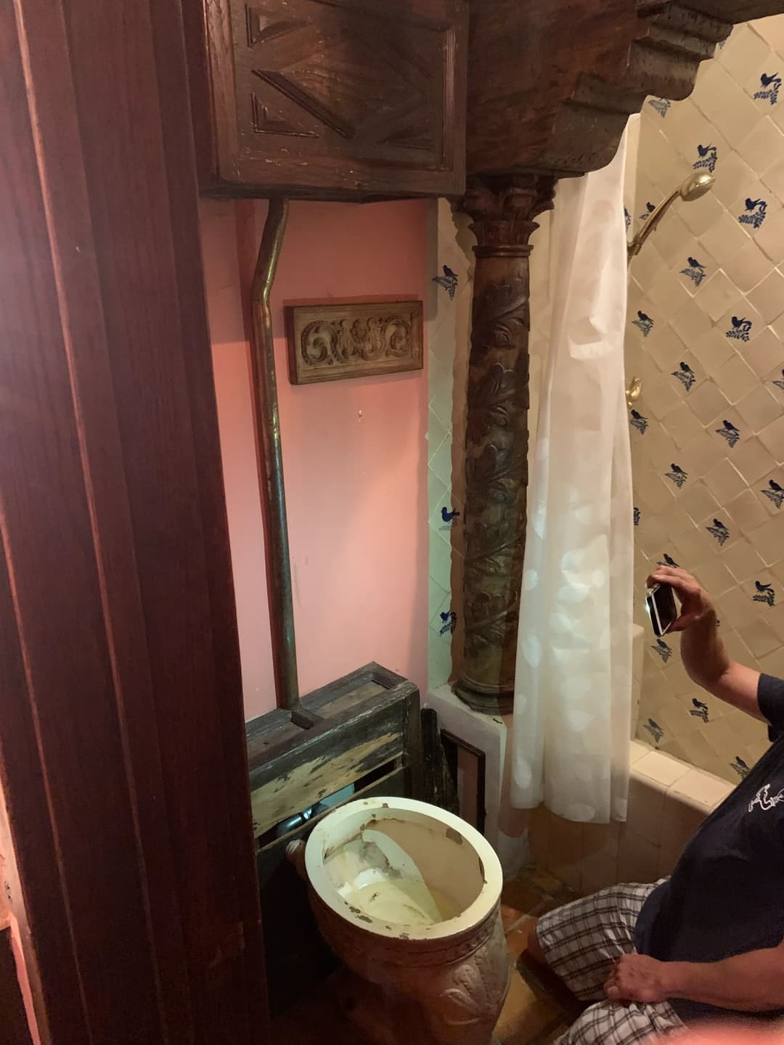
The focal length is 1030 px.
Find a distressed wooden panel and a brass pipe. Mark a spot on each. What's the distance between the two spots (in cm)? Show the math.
Distressed wooden panel: at (332, 742), depth ≈ 238.3 cm
Brass pipe: at (272, 461), depth ≈ 225.0 cm
Difference in the image plane ≈ 65.8 cm
Depth difference = 238.3 - 225.0 = 13.3 cm
Distance = sqrt(difference in the image plane^2 + depth difference^2) = sqrt(65.8^2 + 13.3^2) = 67.1 cm
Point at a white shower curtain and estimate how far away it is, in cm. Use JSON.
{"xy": [579, 526], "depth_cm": 238.9}
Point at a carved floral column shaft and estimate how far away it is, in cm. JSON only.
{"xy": [496, 434], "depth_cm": 244.0}
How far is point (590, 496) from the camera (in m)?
2.366
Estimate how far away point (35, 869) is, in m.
1.417
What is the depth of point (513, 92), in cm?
203.8
